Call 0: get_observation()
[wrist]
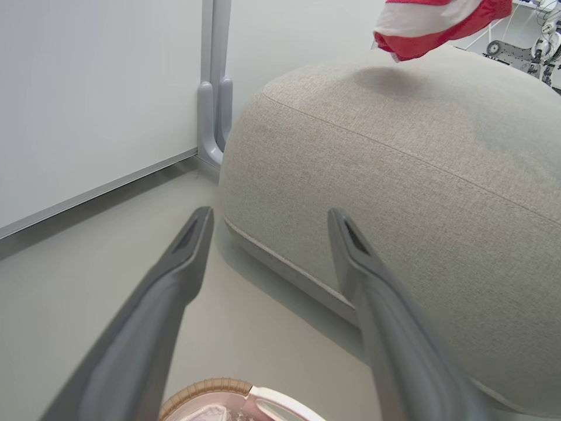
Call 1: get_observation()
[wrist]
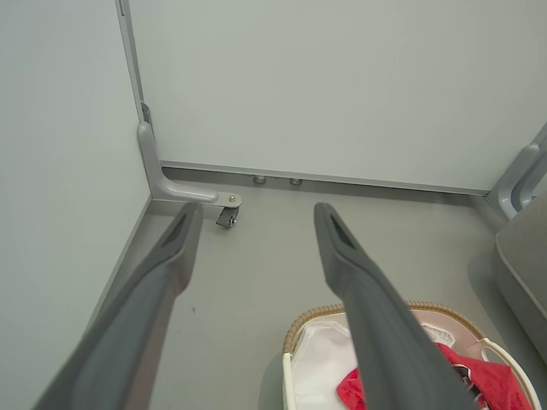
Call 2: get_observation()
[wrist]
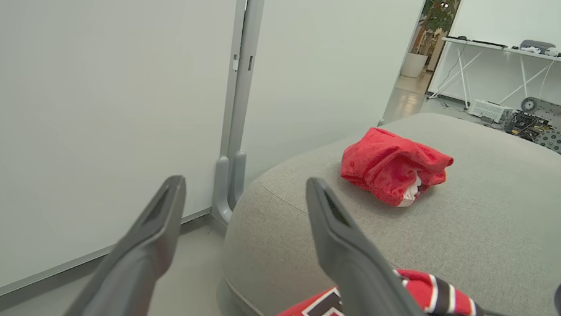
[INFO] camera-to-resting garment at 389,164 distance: 44.4 centimetres
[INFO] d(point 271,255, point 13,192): 44.2 centimetres
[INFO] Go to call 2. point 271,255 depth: 48.3 centimetres
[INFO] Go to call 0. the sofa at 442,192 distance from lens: 29.5 centimetres
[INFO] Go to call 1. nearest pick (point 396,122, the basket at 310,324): the basket at 310,324
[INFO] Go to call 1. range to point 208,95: 59.2 centimetres
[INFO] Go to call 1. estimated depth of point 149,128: 50.8 centimetres
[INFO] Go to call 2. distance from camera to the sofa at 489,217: 49.9 centimetres
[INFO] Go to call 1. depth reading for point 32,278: 27.1 centimetres
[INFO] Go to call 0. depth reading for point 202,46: 55.6 centimetres
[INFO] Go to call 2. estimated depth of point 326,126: 116.4 centimetres
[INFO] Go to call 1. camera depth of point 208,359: 46.7 centimetres
